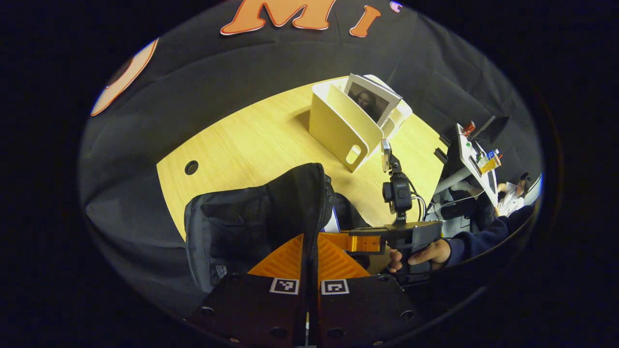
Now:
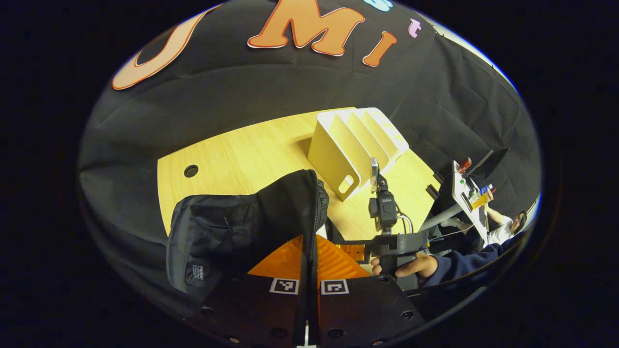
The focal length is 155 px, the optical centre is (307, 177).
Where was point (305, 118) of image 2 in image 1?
[299, 91]
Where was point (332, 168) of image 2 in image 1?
[337, 140]
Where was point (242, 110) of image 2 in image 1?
[231, 96]
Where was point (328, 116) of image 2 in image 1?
[323, 87]
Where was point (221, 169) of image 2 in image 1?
[222, 158]
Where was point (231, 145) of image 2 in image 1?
[227, 132]
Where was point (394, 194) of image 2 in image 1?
[404, 161]
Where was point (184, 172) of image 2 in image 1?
[185, 170]
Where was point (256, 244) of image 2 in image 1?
[272, 231]
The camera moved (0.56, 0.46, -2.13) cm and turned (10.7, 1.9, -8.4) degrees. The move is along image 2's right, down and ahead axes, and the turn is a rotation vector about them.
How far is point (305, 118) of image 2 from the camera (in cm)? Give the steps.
Same point in image 1: (299, 91)
Lens distortion: too large to triangulate
Depth ≈ 72.7 cm
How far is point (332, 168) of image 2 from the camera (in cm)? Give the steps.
Same point in image 1: (337, 140)
Lens distortion: too large to triangulate
Depth ≈ 45.7 cm
